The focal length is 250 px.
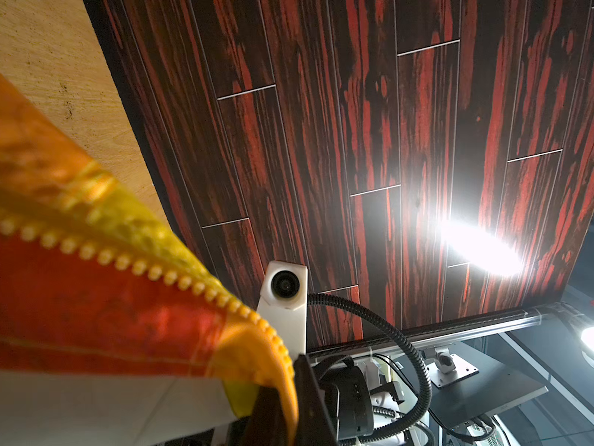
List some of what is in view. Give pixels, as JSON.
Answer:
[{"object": "blurred orange-red cloth", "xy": [53, 294]}]

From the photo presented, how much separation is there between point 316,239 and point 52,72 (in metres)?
0.49

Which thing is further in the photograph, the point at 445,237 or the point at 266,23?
the point at 445,237

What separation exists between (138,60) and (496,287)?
93.7 centimetres

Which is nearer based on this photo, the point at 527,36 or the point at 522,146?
the point at 527,36

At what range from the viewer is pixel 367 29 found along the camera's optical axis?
44.2 centimetres

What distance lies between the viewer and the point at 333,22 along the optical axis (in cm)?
43.3

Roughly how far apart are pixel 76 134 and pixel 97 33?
0.24 metres

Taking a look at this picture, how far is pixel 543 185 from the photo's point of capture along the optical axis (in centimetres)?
57.3

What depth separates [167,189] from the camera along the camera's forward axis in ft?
1.67

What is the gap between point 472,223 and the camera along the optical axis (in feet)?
1.95

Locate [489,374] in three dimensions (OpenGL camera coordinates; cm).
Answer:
(47.7, -35.2, -63.6)

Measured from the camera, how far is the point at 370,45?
0.45 m

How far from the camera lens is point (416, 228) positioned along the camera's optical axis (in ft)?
1.92

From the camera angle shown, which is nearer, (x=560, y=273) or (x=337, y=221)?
(x=337, y=221)

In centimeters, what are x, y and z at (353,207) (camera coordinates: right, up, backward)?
(12.2, 3.2, -55.4)

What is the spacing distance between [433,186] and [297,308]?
481 mm

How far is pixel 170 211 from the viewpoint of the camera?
1.722 ft
